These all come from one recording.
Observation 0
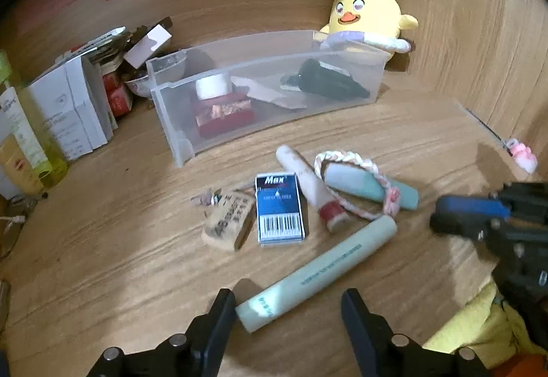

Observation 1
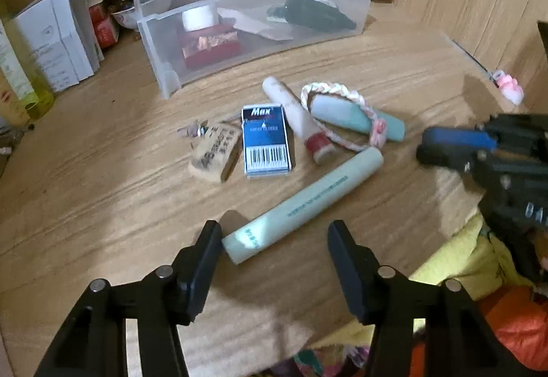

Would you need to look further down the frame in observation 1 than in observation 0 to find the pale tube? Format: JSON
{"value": "no"}
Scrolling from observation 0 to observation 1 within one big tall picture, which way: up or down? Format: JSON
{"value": "down"}
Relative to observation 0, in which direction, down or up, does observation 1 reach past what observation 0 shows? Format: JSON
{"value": "down"}
